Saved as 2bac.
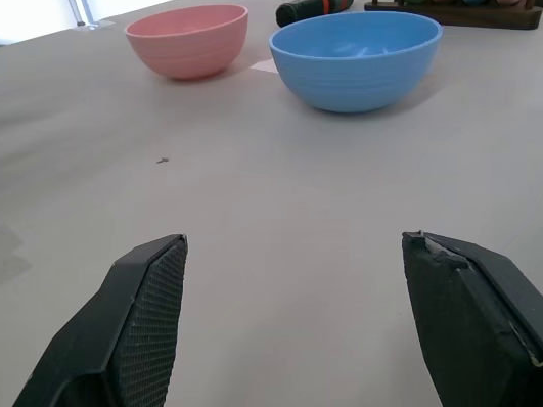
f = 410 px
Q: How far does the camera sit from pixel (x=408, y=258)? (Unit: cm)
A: 9.9 cm
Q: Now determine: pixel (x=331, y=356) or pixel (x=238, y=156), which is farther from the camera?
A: pixel (x=238, y=156)
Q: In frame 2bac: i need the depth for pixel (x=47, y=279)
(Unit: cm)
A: 21.1 cm
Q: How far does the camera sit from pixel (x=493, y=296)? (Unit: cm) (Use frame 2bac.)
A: 6.8 cm
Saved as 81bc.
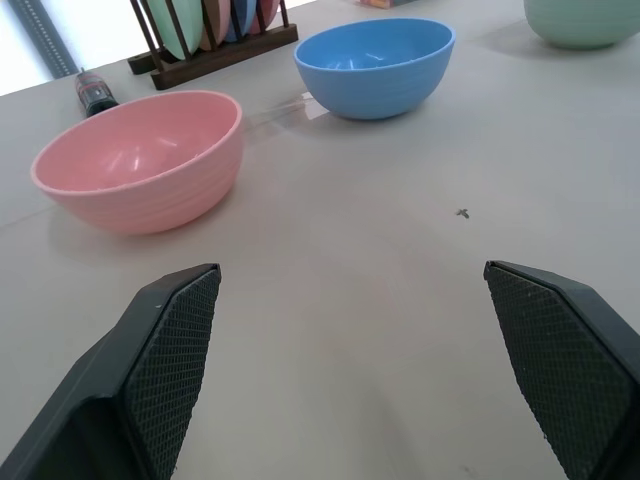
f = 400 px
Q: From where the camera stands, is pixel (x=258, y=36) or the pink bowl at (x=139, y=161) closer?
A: the pink bowl at (x=139, y=161)
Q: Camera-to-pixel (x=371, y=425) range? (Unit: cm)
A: 14.8 cm
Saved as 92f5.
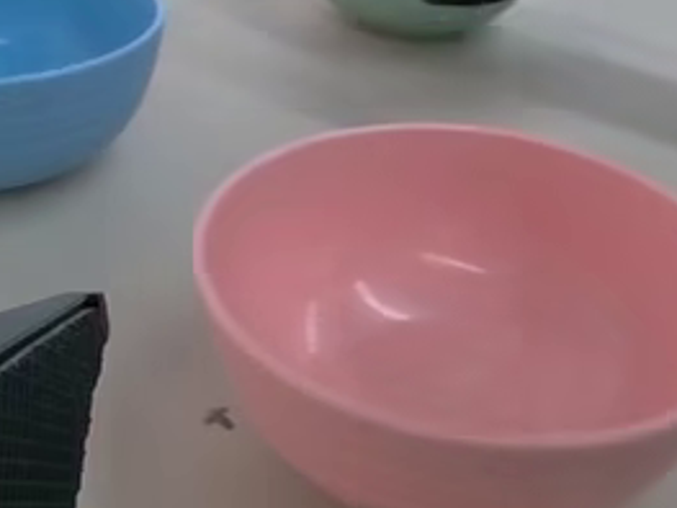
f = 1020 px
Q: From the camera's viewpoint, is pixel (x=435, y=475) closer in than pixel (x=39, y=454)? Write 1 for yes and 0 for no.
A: 0
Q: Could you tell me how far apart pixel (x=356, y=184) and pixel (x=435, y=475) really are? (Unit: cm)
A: 12.1 cm
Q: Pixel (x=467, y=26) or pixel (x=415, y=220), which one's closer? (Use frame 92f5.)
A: pixel (x=415, y=220)
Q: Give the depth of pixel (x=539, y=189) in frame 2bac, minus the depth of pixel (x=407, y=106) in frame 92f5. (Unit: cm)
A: -21.2 cm
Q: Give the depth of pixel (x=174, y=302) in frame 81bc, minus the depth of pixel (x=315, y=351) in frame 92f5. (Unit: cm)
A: -21.3 cm
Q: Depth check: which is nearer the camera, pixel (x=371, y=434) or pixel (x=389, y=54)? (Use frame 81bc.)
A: pixel (x=371, y=434)
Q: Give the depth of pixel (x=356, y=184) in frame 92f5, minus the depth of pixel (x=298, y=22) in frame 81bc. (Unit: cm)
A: -35.8 cm
